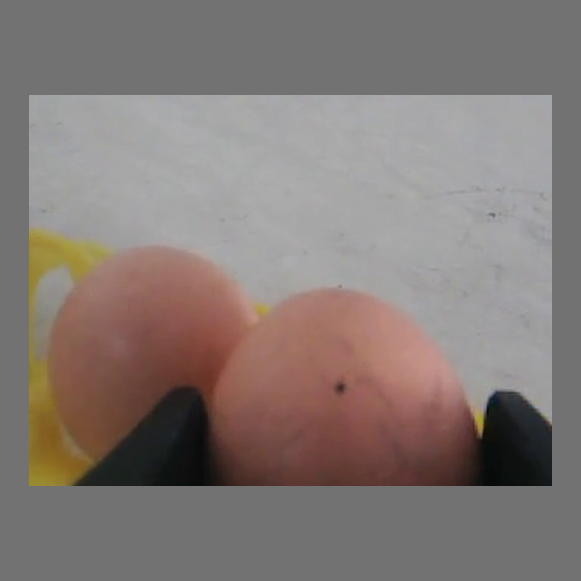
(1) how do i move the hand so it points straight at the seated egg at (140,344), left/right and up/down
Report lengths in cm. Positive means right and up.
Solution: -3.7, 0.8
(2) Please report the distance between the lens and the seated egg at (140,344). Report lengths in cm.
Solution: 13.4
